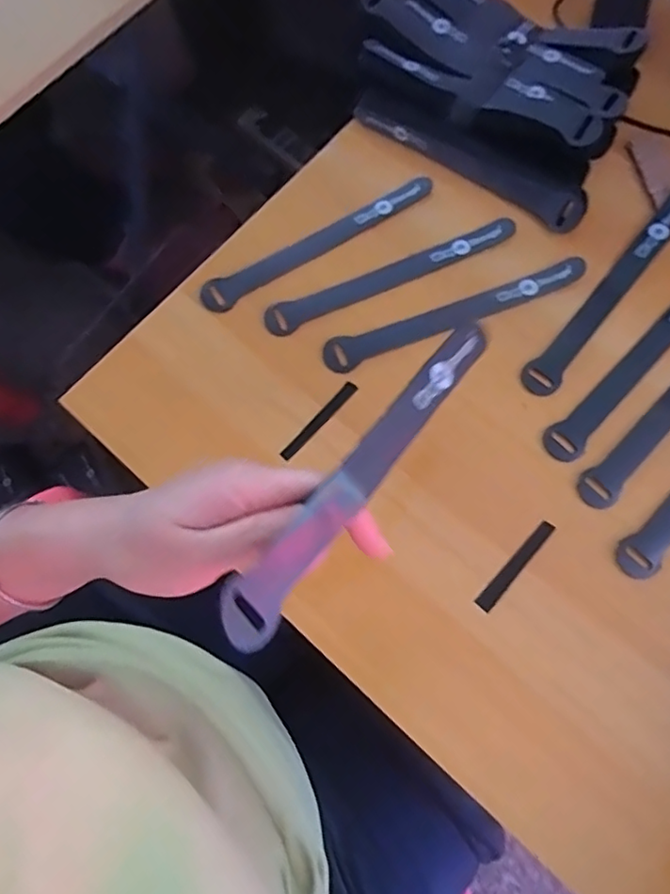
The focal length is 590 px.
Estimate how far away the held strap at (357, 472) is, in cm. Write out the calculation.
Opposite edges: (470, 322), (231, 645)
True span: about 17.6 cm
Apparent span = sqrt((470 - 231)^2 + (645 - 322)^2) = 402 px
Distance = focal length * true span / apparent span = 590 * 17.6 / 402 = 25.8 cm
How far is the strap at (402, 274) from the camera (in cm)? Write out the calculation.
Opposite edges: (264, 326), (514, 227)
True span: about 20.4 cm
Apparent span = sqrt((514 - 264)^2 + (326 - 227)^2) = 269 px
Distance = focal length * true span / apparent span = 590 * 20.4 / 269 = 44.7 cm
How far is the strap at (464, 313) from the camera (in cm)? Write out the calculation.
Opposite edges: (323, 361), (583, 273)
True span: about 20.2 cm
Apparent span = sqrt((583 - 323)^2 + (361 - 273)^2) = 274 px
Distance = focal length * true span / apparent span = 590 * 20.2 / 274 = 43.5 cm
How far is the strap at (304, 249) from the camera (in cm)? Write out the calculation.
Opposite edges: (202, 303), (431, 188)
True span: about 20.0 cm
Apparent span = sqrt((431 - 202)^2 + (303 - 188)^2) = 256 px
Distance = focal length * true span / apparent span = 590 * 20.0 / 256 = 46.1 cm
